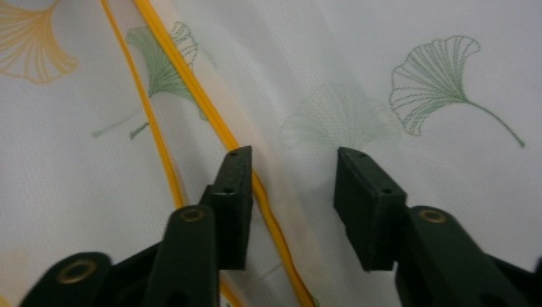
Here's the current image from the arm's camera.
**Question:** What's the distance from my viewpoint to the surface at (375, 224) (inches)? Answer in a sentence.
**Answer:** The surface at (375, 224) lies at roughly 3 in from the camera.

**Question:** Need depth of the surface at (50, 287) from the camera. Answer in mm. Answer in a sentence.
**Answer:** From the viewpoint of this photo, the surface at (50, 287) is 49 mm away.

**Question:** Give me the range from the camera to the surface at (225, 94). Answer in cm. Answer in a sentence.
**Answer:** The camera is separated from the surface at (225, 94) by 12 cm.

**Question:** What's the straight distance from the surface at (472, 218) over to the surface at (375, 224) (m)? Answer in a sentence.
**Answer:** The vector from the surface at (472, 218) to the surface at (375, 224) has a length of 0.06 m.

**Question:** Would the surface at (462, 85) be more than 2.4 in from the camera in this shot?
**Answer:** yes

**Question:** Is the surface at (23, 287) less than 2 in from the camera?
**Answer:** no

